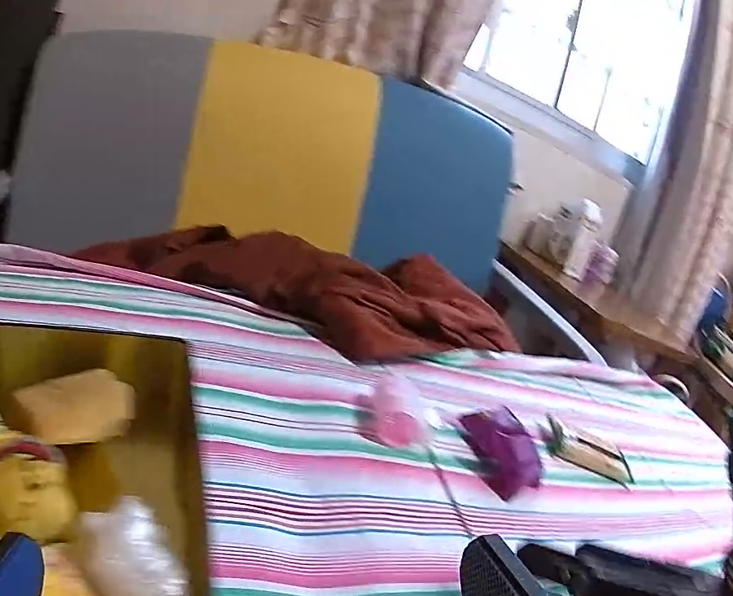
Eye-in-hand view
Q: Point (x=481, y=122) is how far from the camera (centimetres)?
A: 119.6cm.
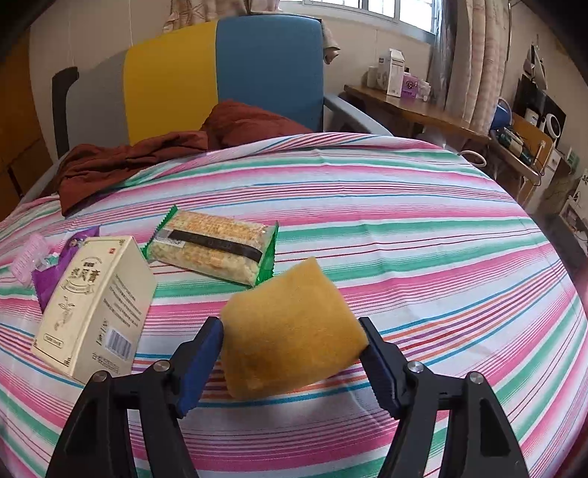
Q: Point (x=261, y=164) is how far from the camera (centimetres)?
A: 28.4cm.
